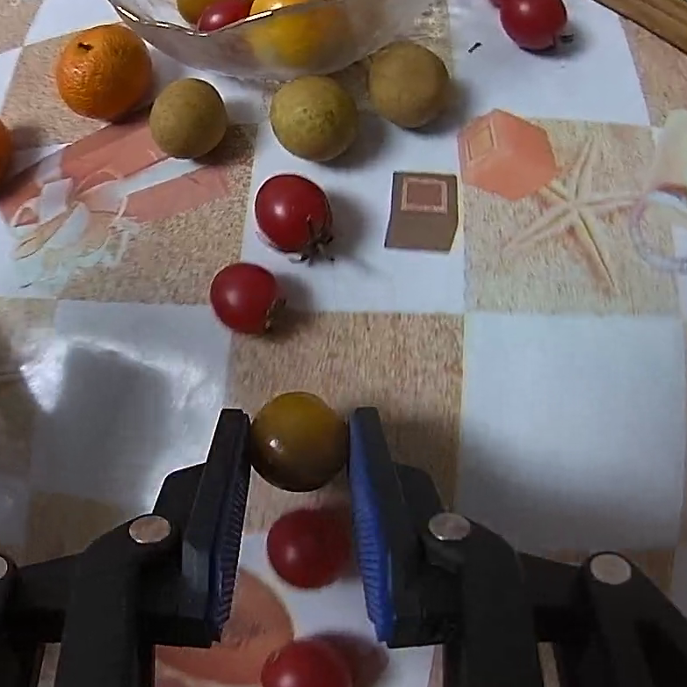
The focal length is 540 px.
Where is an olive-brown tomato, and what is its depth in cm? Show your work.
Position in the image: (299, 438)
Edges: (299, 392), (299, 492)
Size in the image = 492 - 392 = 100 px
Real size ≈ 2.2 cm
Distance from the camera = focal length · real size / size in the image = 540 · 2.2 / 100 = 11.9 cm
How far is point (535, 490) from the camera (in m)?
0.12
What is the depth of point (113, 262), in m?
0.17
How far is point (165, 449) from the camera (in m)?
0.15
